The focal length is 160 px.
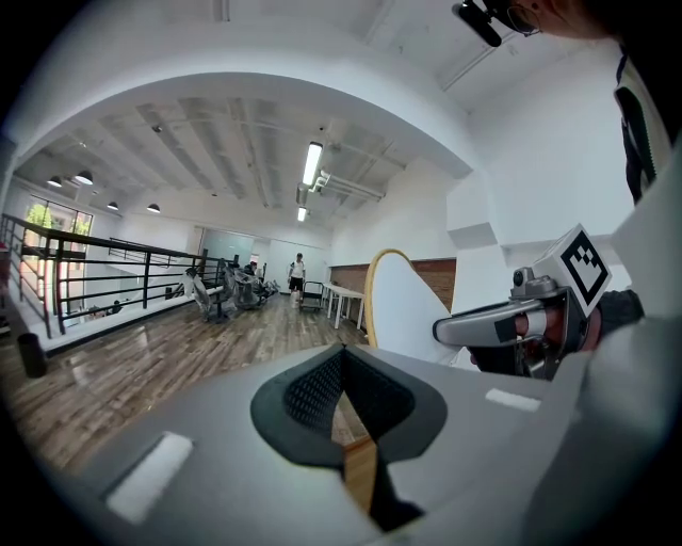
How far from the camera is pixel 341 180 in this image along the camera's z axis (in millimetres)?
2670

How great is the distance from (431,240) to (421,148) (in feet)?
3.46

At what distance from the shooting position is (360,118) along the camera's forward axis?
2.808ft

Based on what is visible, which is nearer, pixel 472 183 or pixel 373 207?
pixel 472 183

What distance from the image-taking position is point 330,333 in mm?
2883

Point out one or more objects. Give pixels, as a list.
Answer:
- held slipper (411, 308)

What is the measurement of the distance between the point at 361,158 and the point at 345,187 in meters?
0.62

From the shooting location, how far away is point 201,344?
1.43 metres

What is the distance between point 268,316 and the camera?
313.3 centimetres

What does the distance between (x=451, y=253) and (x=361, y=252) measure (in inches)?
87.02

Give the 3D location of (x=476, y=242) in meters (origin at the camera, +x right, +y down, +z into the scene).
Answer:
(1.125, -0.213, 1.118)

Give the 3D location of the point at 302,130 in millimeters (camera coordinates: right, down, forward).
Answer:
(-691, -2323, 2188)

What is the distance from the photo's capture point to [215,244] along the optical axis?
5.21m

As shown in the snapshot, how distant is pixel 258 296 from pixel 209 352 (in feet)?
6.86

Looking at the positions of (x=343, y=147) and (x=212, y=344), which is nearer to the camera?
(x=212, y=344)

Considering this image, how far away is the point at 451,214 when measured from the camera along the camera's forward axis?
126.5 cm

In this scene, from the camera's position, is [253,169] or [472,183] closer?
[472,183]

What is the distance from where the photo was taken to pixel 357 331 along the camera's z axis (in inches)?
126.49
